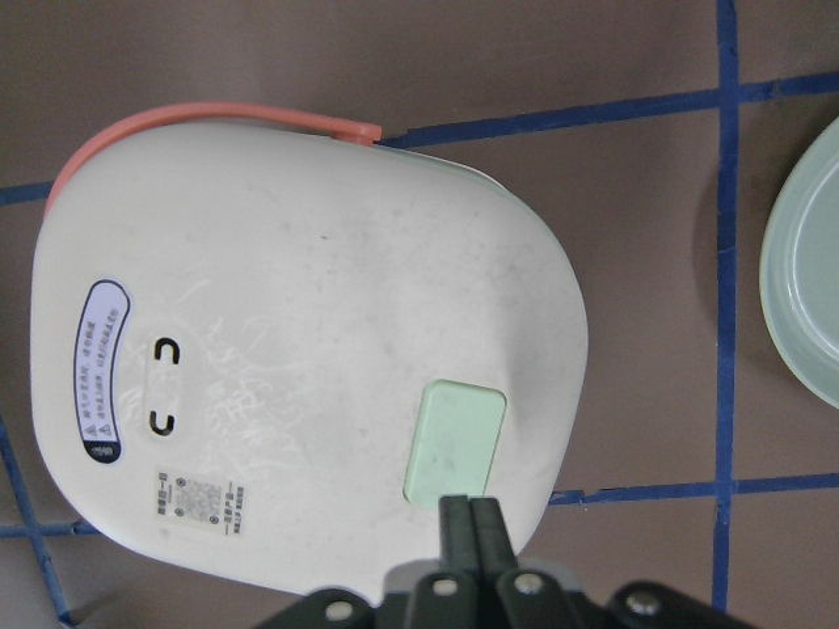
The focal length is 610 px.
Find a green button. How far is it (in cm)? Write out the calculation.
Position in the image: (455, 440)
Edge pixels: (412, 438), (493, 455)
Apparent span = sqrt((493 - 412)^2 + (455 - 438)^2) = 83 px
Real span: about 2.6 cm
Distance from the camera = focal length * real span / apparent span = 610 * 2.6 / 83 = 19.1 cm
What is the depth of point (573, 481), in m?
0.391
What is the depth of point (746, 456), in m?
0.376
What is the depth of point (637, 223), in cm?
34.4
